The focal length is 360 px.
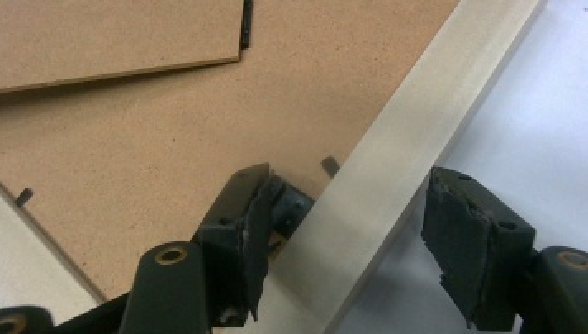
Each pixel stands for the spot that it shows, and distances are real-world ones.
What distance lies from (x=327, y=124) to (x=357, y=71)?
0.025m

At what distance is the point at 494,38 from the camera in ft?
0.363

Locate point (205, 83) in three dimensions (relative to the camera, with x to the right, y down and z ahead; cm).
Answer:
(-3.6, -3.4, 14.9)

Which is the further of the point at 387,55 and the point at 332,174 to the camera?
the point at 387,55

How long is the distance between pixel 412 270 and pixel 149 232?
83 millimetres

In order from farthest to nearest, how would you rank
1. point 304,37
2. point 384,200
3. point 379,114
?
point 304,37
point 379,114
point 384,200

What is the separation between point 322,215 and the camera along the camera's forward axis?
0.316 feet

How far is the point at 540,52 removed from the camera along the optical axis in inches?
4.87

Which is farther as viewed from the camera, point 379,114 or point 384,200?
point 379,114

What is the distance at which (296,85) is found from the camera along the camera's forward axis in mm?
134

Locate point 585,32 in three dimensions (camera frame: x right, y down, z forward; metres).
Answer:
(0.104, -0.048, 0.123)

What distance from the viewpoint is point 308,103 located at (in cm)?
12.7

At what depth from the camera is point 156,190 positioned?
12.5cm

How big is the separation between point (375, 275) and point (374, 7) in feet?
0.341

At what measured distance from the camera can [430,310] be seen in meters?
0.101

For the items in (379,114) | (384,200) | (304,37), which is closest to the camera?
(384,200)

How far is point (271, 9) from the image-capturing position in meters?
0.163

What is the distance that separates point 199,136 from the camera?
134 millimetres

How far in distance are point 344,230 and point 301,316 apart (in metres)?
0.024

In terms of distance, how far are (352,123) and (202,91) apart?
0.214 ft

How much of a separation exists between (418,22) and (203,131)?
89mm

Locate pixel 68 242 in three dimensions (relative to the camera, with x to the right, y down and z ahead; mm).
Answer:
(-75, 25, 122)

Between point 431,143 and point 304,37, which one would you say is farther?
point 304,37
